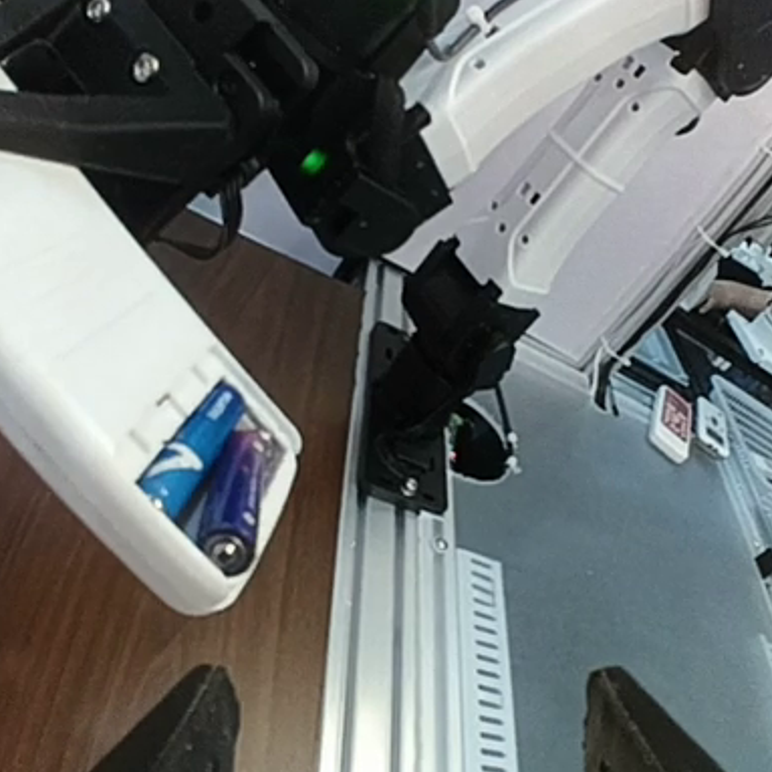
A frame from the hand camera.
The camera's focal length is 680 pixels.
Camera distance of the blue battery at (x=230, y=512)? It's 0.110 meters away.
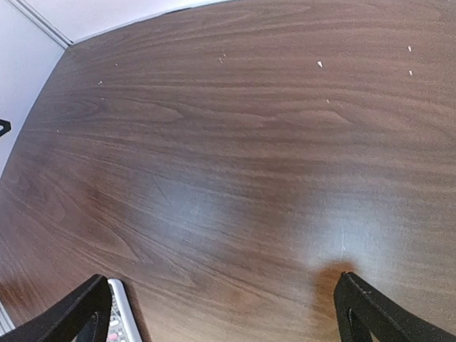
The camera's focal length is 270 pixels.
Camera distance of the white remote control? It's 0.228 meters away.
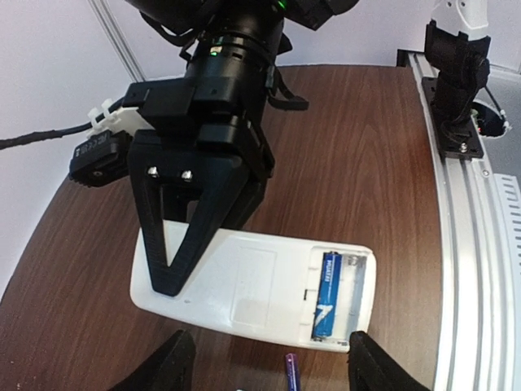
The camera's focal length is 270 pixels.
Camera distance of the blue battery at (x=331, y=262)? It's 0.129 meters away.
